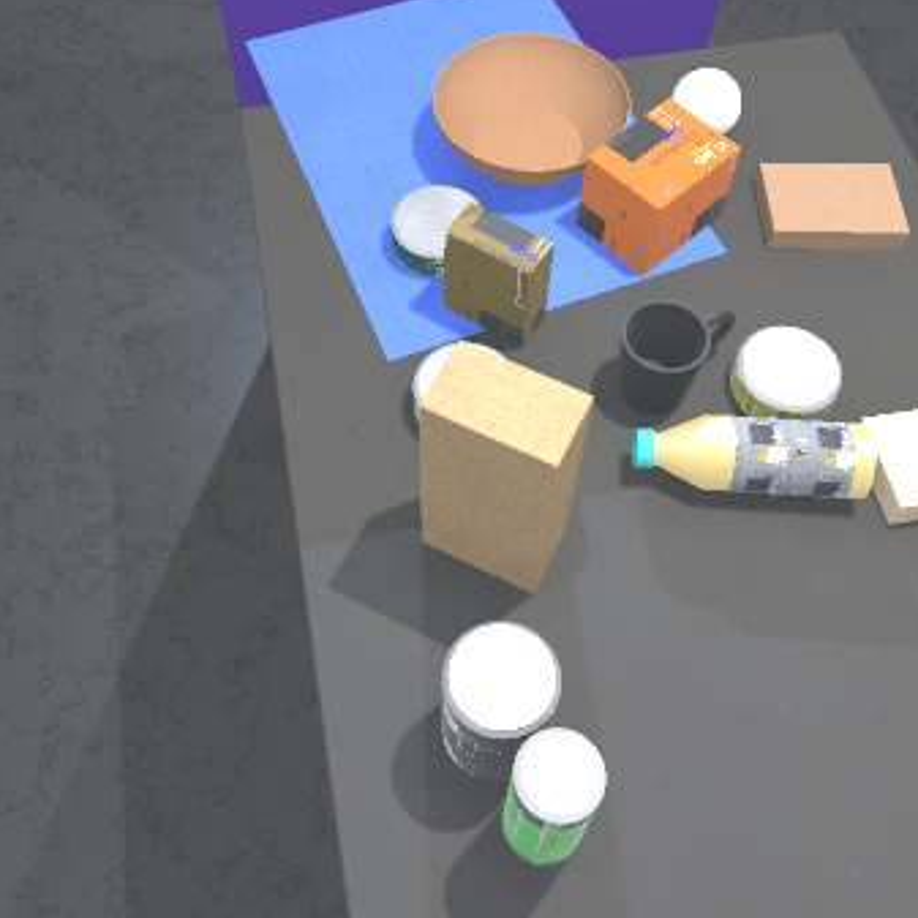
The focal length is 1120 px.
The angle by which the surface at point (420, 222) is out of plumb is 90°.
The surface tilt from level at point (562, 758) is 0°.
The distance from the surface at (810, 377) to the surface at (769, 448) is 0.096 m.
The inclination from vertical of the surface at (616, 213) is 0°.
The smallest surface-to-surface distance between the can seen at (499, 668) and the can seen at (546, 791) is 0.007 m.
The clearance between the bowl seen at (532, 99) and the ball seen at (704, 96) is 0.053 m.
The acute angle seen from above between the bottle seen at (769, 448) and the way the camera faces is 88°.
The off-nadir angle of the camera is 29°.
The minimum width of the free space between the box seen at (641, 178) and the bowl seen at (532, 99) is 0.009 m.
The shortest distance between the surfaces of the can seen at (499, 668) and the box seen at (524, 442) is 0.066 m.
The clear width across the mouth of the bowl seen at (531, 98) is 0.180 m.
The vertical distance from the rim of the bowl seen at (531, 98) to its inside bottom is 0.057 m.
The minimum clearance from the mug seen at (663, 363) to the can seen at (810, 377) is 0.014 m.
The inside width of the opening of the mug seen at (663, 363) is 0.063 m.
